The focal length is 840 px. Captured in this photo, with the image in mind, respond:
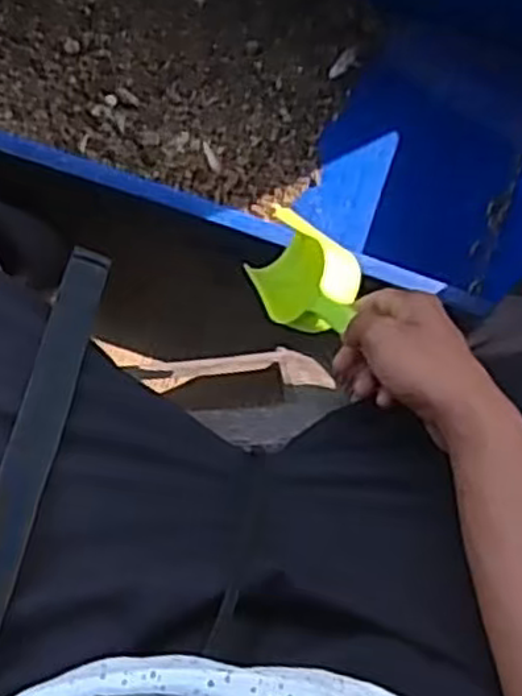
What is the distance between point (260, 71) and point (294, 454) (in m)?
0.567

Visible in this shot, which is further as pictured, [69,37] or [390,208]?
[390,208]

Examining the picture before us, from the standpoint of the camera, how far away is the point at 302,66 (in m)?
0.944

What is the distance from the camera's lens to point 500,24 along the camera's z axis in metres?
0.992

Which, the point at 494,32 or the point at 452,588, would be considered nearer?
the point at 452,588

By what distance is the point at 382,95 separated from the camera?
38.25 inches

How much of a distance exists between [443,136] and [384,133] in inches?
2.68

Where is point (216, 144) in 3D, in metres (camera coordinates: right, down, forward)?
(-0.050, -0.220, 0.924)

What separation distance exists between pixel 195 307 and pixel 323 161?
0.218 meters

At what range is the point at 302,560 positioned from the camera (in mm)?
430

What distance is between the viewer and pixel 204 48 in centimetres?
92.2

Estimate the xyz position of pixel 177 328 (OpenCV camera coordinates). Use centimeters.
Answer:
(-9.6, -2.1, 95.0)

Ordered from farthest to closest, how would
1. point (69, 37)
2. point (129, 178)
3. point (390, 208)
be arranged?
point (390, 208) > point (69, 37) > point (129, 178)

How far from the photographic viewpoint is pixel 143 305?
948mm

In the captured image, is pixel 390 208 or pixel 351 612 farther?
pixel 390 208

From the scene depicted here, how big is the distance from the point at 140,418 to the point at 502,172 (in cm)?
68.4

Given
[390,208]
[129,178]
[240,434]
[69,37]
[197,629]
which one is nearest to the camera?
[197,629]

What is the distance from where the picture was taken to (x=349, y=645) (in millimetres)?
406

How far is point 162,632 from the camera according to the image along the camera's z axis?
383 mm

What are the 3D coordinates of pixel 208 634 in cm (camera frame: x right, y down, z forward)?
(-2.4, 13.2, 38.0)

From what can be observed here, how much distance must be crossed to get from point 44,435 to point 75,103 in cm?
55.4

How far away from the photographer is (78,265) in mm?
501

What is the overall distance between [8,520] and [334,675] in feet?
0.553
